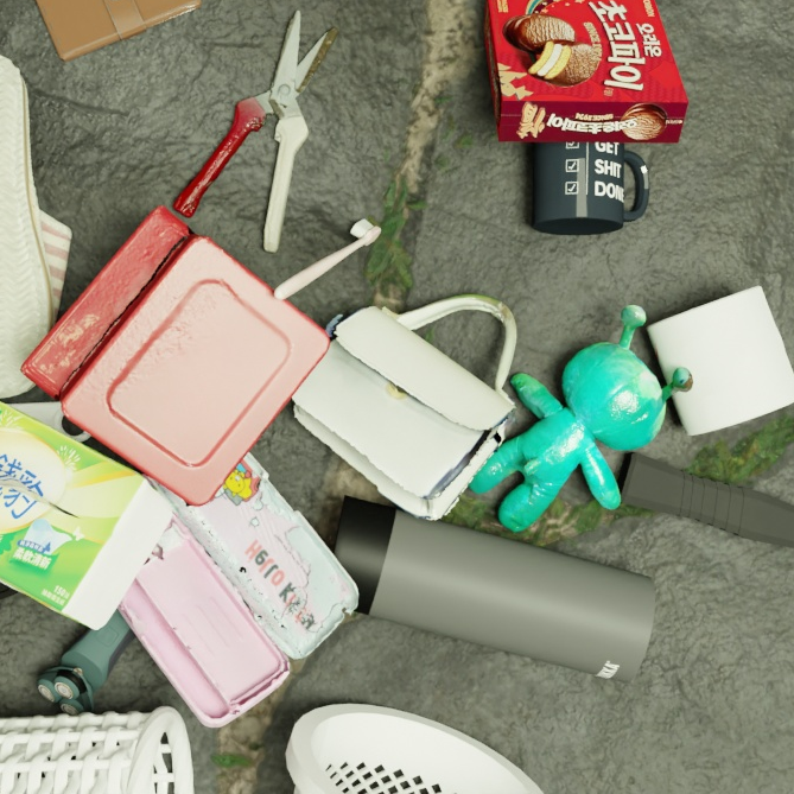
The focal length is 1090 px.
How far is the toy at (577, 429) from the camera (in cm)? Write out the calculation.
Opposite edges: (642, 307), (507, 529)
True size across the view ≈ 19.9 cm
Size in pixels = √((642 - 507)² + (529 - 307)²) = 260 px
Distance from the camera = focal length · true size / size in pixels = 1090 · 19.9 / 260 = 83.4 cm
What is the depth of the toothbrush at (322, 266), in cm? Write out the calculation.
Opposite edges: (281, 300), (374, 224)
True size across the view ≈ 8.8 cm
Size in pixels = √((374 - 281)² + (300 - 224)²) = 120 px
Distance from the camera = focal length · true size / size in pixels = 1090 · 8.8 / 120 = 79.9 cm
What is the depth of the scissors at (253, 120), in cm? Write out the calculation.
Opposite edges: (300, 11), (266, 251)
True size across the view ≈ 19.4 cm
Size in pixels = √((300 - 266)² + (251 - 11)²) = 242 px
Distance from the camera = focal length · true size / size in pixels = 1090 · 19.4 / 242 = 87.4 cm
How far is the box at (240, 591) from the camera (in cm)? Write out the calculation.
Opposite edges: (152, 482), (292, 658)
True size across the view ≈ 16.5 cm
Size in pixels = √((292 - 152)² + (658 - 482)²) = 225 px
Distance from the camera = focal length · true size / size in pixels = 1090 · 16.5 / 225 = 79.9 cm
